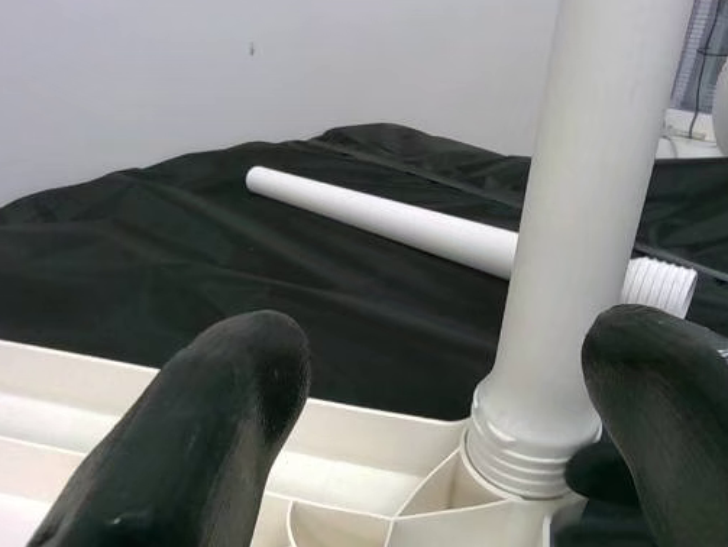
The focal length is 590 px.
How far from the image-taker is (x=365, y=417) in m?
0.266

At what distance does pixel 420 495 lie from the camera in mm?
237

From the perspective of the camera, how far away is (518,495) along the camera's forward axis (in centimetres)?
22.0

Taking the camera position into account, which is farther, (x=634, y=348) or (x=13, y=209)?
(x=13, y=209)

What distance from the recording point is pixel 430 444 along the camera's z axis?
0.262 m

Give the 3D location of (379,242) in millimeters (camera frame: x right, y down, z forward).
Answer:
(14, -25, 482)

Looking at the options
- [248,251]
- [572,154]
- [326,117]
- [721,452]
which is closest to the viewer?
[721,452]

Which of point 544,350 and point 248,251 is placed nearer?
point 544,350

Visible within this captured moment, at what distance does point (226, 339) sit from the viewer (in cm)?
8.5

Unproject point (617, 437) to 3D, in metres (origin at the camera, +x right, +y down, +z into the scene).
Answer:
(0.041, 0.027, 0.093)

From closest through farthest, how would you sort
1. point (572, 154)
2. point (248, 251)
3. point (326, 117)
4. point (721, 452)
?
point (721, 452) < point (572, 154) < point (248, 251) < point (326, 117)

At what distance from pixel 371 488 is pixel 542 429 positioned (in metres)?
0.091

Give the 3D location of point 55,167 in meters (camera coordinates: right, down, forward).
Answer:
(-0.282, -0.097, 0.559)

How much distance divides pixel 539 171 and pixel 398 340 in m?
0.195

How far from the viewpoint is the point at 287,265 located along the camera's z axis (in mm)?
459

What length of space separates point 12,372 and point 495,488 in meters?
0.248

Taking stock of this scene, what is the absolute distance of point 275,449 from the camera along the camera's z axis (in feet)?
0.298

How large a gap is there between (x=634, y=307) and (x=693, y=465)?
0.115ft

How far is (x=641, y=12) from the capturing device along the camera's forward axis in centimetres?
15.1

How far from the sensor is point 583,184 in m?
0.179

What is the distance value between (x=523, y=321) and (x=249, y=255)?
30.8 centimetres

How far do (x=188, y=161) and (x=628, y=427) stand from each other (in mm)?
595

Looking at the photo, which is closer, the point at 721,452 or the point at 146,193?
the point at 721,452
